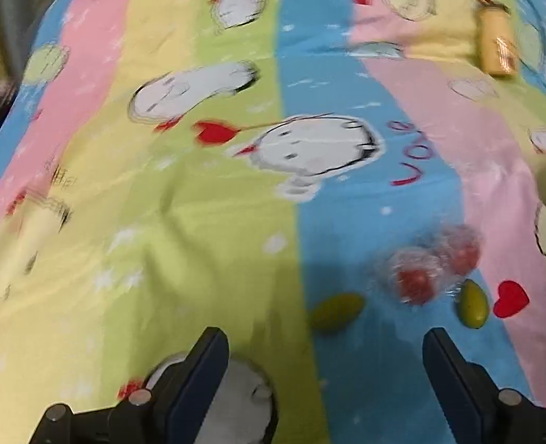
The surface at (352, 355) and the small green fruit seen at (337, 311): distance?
2.5 cm

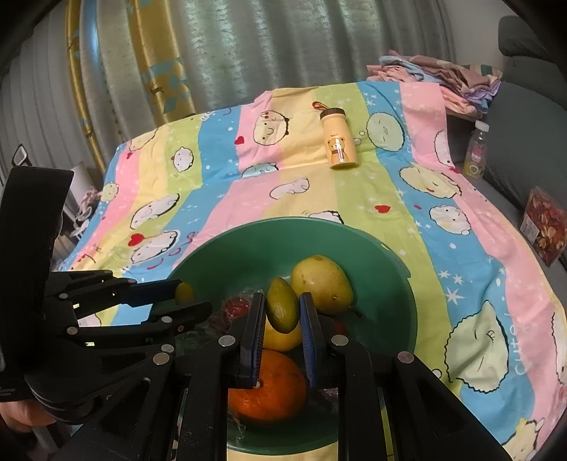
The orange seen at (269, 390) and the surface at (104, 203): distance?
81.2 cm

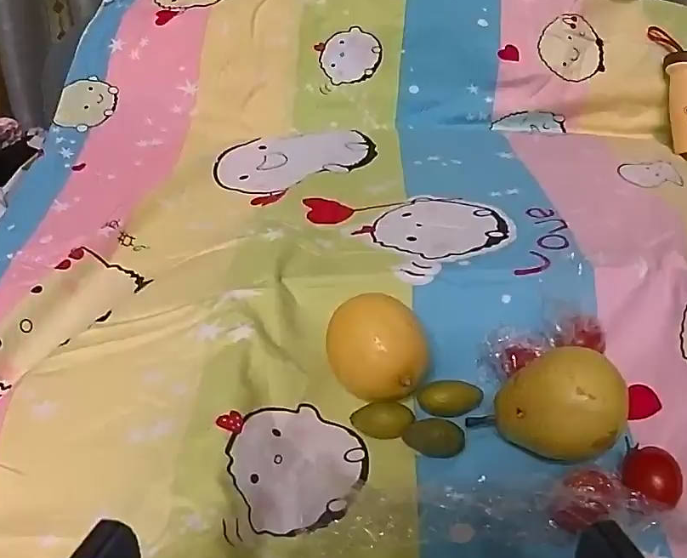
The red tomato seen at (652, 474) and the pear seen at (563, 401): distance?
5.7 cm

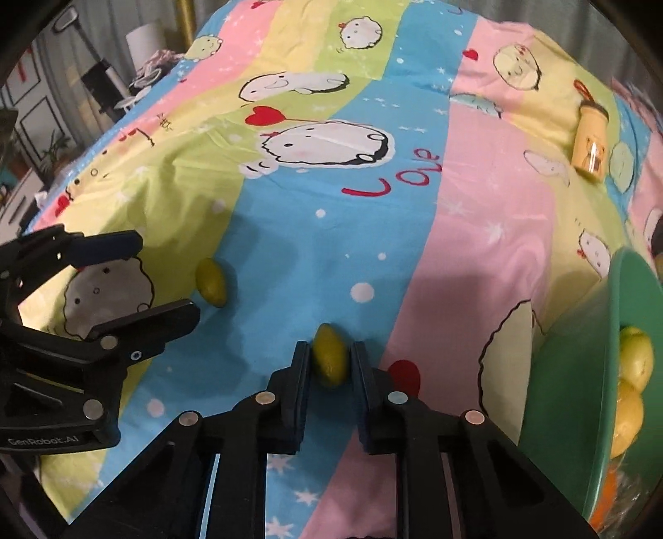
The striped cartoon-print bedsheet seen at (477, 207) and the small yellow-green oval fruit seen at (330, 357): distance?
13.3 cm

